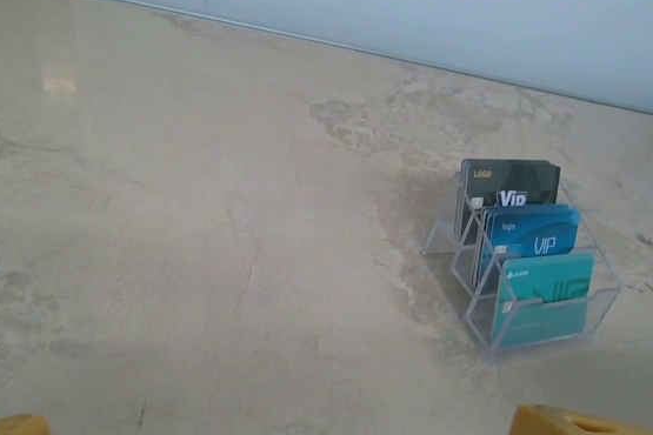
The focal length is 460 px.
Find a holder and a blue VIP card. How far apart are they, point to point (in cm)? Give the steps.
Holder: pixel (455, 262), depth ≈ 32.6 cm
Blue VIP card: pixel (541, 280), depth ≈ 30.8 cm
Difference across the image ≈ 5.3 cm
Depth difference = 32.6 - 30.8 = 1.8 cm
Straight-line distance = √(difference across the image² + depth difference²) = √(5.3² + 1.8²) = 5.6 cm
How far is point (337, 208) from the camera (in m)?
0.364
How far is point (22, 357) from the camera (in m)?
0.232
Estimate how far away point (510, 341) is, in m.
0.304
